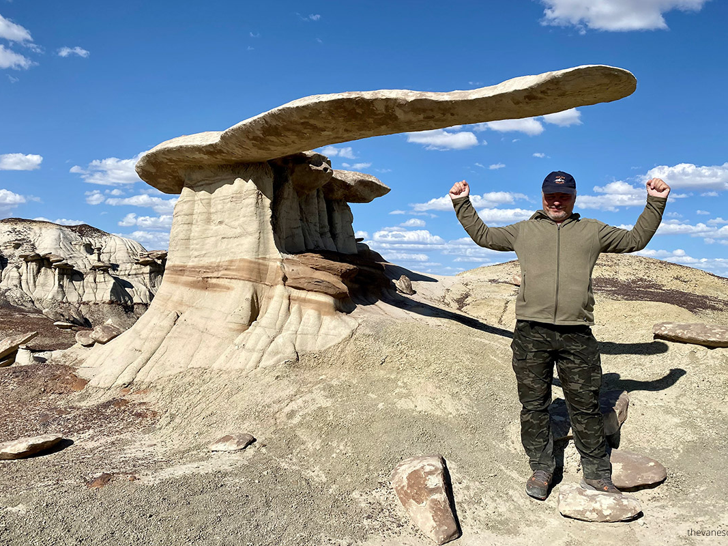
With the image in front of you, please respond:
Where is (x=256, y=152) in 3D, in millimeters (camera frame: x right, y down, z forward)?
(-1556, -1753, 7238)

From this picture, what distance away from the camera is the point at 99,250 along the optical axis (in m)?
29.6

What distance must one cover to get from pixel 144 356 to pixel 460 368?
491 cm

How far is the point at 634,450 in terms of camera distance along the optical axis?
4.66m

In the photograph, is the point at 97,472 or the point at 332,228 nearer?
the point at 97,472

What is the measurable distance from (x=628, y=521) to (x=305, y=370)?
382 centimetres

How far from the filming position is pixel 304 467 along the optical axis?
4.59m

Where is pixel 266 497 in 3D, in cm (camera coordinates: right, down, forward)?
(-79, 182, 403)

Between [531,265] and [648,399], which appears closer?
[531,265]

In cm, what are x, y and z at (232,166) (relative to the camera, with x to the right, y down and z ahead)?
(-208, -168, 787)

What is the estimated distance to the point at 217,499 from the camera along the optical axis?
393 cm

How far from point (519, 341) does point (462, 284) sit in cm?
1128

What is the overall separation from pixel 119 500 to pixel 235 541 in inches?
41.2

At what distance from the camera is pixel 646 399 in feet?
17.6

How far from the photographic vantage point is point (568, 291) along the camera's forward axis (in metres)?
3.87

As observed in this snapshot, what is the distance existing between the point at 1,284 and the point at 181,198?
1917 cm

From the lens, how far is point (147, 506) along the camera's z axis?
148 inches

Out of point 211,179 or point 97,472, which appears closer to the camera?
point 97,472

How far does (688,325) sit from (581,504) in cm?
390

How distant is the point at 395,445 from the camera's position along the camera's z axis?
15.7ft

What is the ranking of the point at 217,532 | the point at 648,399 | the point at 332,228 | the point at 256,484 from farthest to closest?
the point at 332,228, the point at 648,399, the point at 256,484, the point at 217,532

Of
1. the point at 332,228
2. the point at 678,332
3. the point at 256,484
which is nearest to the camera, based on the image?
the point at 256,484

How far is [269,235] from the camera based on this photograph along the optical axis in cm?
760
